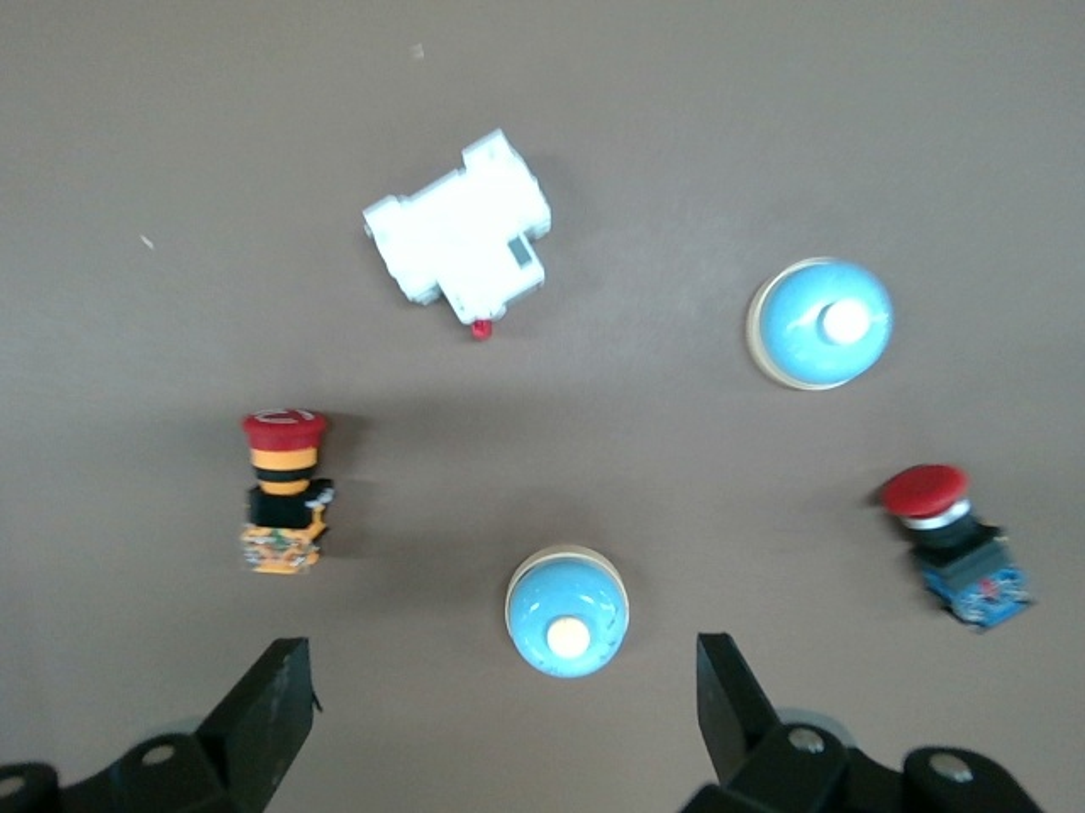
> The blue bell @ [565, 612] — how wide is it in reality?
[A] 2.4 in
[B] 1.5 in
[A]
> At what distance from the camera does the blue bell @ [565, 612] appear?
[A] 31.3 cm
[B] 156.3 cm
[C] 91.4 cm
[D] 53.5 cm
[A]
